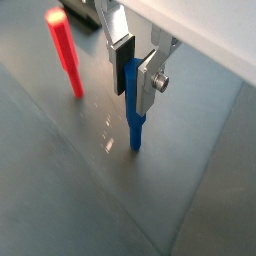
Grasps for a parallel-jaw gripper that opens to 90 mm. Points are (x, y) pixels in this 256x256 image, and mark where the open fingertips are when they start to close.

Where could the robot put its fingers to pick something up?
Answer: [[48, 54], [81, 40]]

